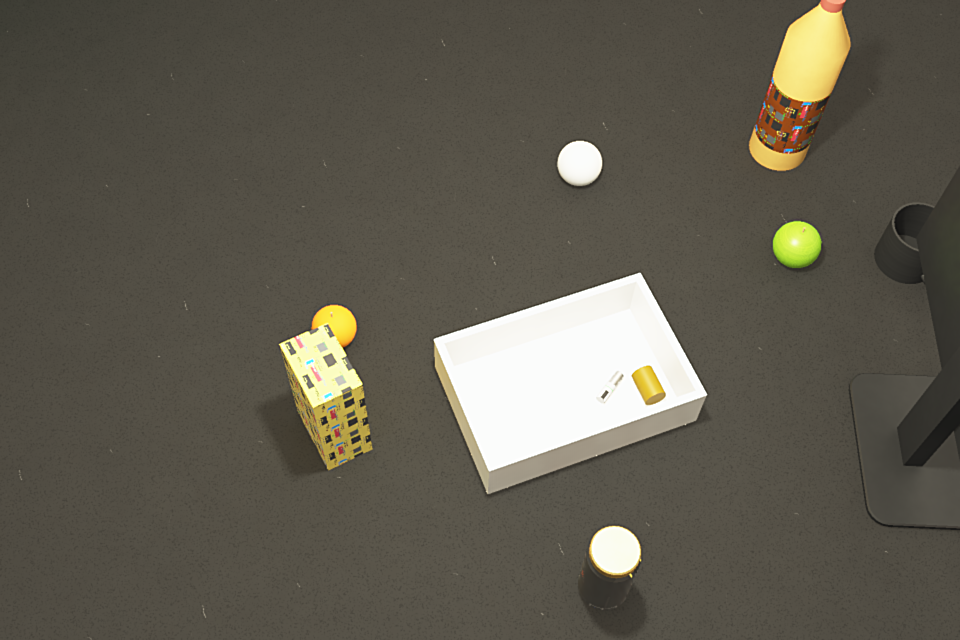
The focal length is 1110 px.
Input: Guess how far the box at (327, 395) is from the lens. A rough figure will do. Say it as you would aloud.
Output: Four feet.
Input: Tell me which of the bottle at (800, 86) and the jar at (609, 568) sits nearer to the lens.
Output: The jar.
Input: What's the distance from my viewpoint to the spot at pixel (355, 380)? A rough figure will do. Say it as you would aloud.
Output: Four feet.
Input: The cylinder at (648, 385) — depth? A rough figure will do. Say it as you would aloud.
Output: Five feet.
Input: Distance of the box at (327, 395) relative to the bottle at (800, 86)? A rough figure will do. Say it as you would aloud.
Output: Three feet.
